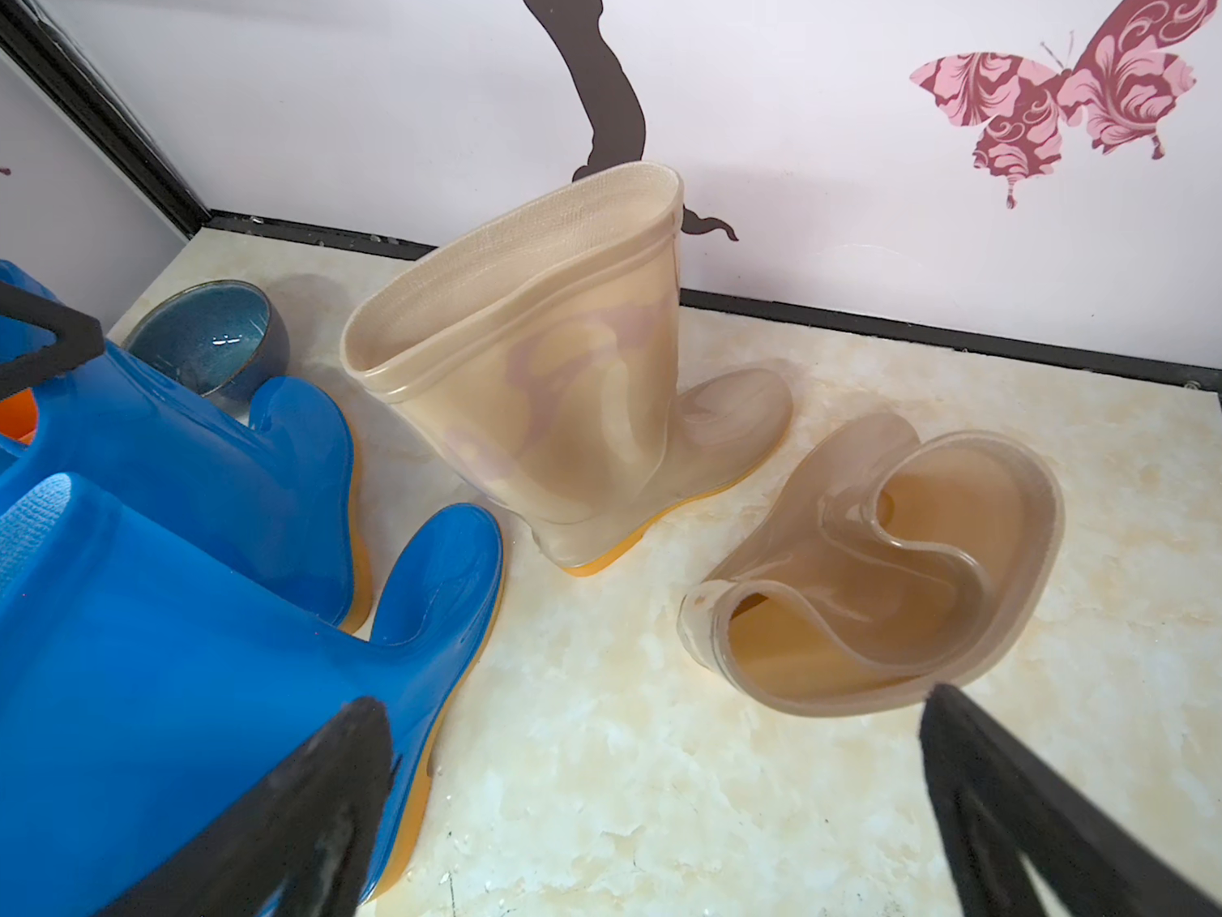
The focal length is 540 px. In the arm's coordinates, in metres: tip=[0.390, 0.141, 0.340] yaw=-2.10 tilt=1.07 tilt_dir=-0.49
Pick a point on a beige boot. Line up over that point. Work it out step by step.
Beige boot: at (515, 342)
Spot straight below the gripper: (692, 791)
Gap right in the picture ~ -0.070 m
Gap up in the picture ~ 0.150 m
Picture right, in the arm's axes = (cos(yaw), sin(yaw)) = (cos(-2.10), sin(-2.10)) = (-0.505, -0.863)
Picture up, in the arm's axes = (-sin(yaw), cos(yaw)) = (0.863, -0.505)
Move = gap right * picture right + gap up * picture up = -0.070 * (-0.505, -0.863) + 0.150 * (0.863, -0.505) = (0.165, -0.015) m
Goal = tip + move = (0.390, 0.141) + (0.165, -0.015) = (0.555, 0.126) m
Distance to move = sqrt(0.165**2 + (-0.015)**2) = 0.166 m
Lined up before the move (within 0.02 m)? 0.166 >= 0.02, so no
